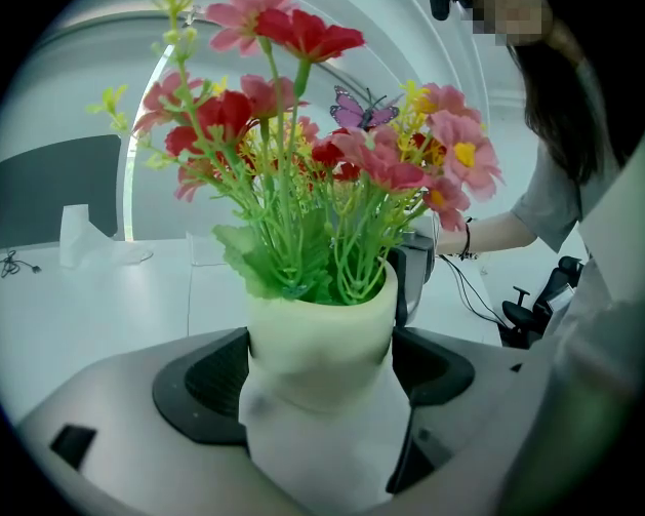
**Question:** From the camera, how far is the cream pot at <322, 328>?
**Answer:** 2.4 inches from the camera.

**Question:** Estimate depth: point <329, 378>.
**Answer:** Maybe 2.7 inches.

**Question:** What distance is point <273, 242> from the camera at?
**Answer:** Somewhere near 2.9 inches.

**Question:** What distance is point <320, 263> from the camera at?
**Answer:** Roughly 2.9 inches.

